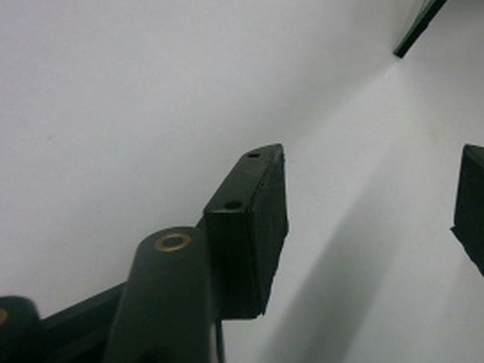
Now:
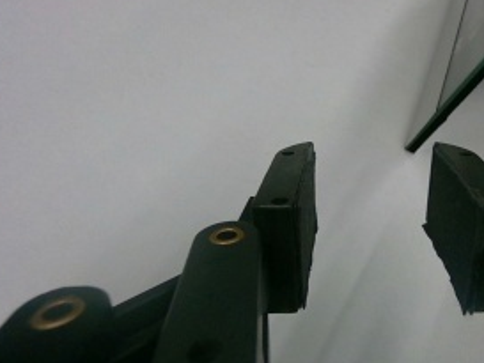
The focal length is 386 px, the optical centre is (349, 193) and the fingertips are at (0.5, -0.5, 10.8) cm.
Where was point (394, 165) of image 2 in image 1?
[380, 64]
